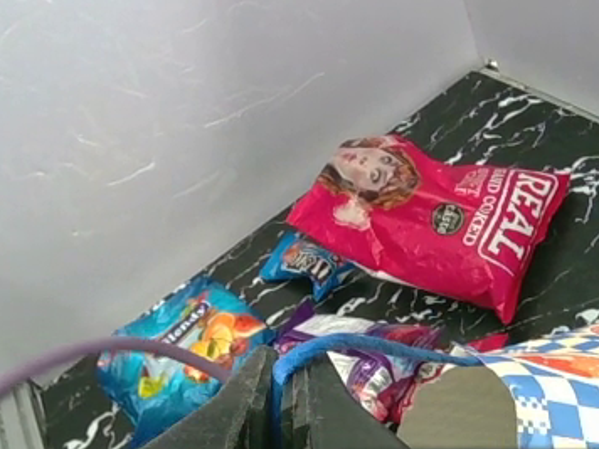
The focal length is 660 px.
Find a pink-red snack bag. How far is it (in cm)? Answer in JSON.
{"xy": [445, 229], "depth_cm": 62.2}
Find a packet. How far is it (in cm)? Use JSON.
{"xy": [202, 318], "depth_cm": 70.9}
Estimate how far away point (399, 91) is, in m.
0.875
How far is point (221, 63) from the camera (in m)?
0.741
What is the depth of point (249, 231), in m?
0.846
